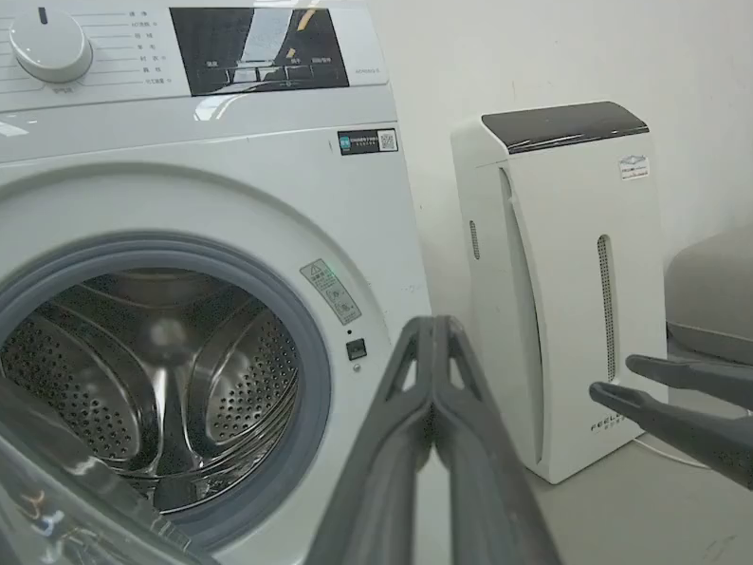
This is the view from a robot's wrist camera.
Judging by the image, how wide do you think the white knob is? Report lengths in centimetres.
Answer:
roughly 5.3cm
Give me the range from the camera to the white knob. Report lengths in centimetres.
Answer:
roughly 35.2cm
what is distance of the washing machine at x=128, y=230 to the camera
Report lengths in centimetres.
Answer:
roughly 41.4cm
